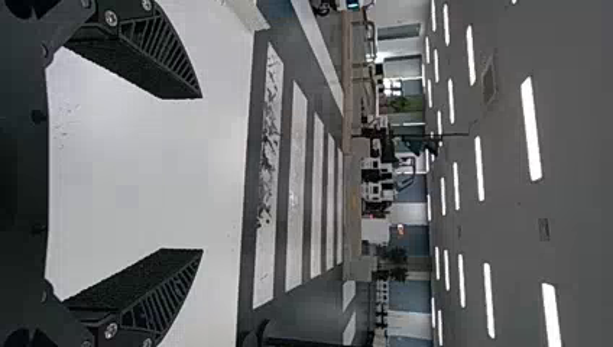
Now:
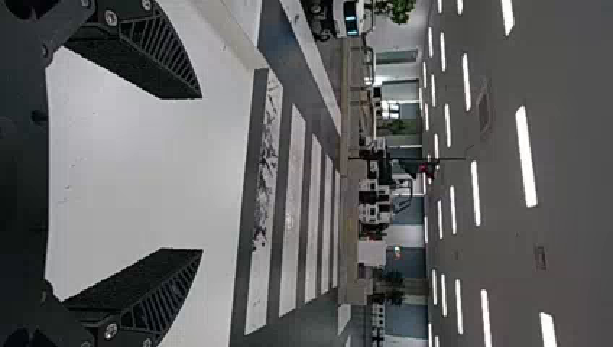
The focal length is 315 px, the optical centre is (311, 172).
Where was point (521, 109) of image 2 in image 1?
[527, 80]
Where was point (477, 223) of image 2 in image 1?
[481, 198]
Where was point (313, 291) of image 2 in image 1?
[318, 267]
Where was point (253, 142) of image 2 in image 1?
[254, 119]
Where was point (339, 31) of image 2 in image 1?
[339, 4]
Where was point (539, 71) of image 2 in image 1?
[547, 40]
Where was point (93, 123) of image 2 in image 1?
[88, 72]
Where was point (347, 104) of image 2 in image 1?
[349, 82]
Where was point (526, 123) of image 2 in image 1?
[532, 95]
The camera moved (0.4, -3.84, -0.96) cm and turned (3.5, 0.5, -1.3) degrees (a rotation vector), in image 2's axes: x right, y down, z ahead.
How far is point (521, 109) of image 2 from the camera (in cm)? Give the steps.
Same point in image 1: (527, 80)
Lens distortion: small
With the camera's turn undone = (527, 80) rotated by (-3.5, -0.5, 1.3) degrees = (522, 106)
Parallax in y = 106 - 109 = -3 px, too small to triangulate
Depth by eye ≈ 393.8 cm
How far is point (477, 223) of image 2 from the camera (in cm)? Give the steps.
Same point in image 1: (481, 198)
Lens distortion: small
With the camera's turn undone = (481, 198) rotated by (-3.5, -0.5, 1.3) degrees = (478, 221)
Parallax in y = 221 - 223 = -2 px, too small to triangulate
Depth by eye ≈ 603.4 cm
